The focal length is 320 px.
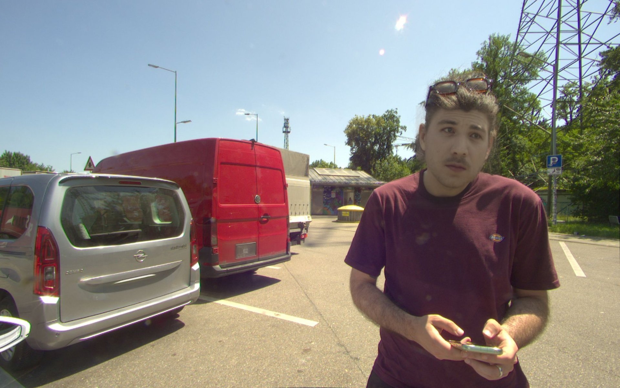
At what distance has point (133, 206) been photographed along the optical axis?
3.33 m

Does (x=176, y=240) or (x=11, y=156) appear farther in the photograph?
(x=11, y=156)

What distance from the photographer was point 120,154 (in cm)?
693

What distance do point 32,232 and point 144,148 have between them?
12.8ft

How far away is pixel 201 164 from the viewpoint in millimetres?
5082

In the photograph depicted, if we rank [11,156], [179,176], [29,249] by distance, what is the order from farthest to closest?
1. [11,156]
2. [179,176]
3. [29,249]

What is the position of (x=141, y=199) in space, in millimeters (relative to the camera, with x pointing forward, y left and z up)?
(4132, 2201, 0)

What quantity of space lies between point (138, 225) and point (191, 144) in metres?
2.24

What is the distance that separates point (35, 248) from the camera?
2650 millimetres

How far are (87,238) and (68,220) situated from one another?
262 millimetres

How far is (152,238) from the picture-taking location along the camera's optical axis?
348 cm

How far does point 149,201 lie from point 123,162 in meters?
3.20

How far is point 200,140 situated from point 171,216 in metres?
1.75

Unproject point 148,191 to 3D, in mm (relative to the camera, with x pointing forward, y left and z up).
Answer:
(3509, 1795, 86)

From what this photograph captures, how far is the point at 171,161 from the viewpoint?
5.60m

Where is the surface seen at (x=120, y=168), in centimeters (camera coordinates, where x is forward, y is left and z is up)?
(677, 405, 65)

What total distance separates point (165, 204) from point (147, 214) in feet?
2.58

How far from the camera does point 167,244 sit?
3.58 meters

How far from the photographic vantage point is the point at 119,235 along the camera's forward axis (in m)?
3.19

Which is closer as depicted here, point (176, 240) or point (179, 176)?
point (176, 240)

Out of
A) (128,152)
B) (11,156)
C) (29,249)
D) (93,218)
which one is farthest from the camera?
(11,156)

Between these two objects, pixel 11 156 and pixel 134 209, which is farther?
pixel 11 156

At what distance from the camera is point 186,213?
3917 mm
